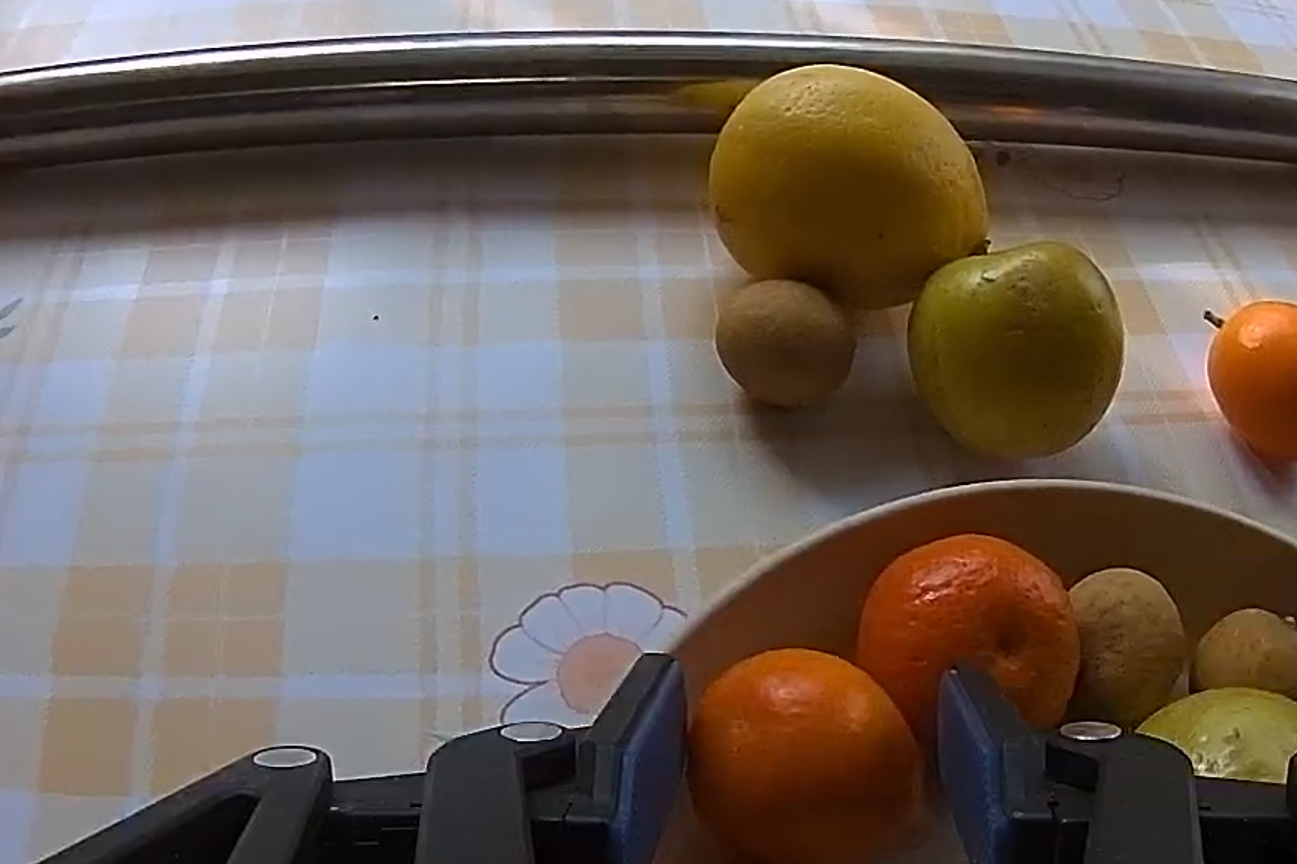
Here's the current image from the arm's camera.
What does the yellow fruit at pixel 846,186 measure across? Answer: 0.063 meters.
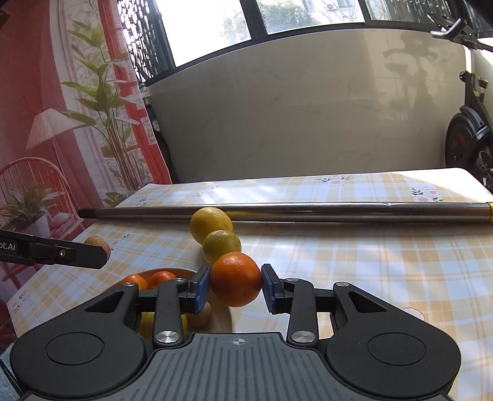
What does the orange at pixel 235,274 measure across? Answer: 0.030 meters.
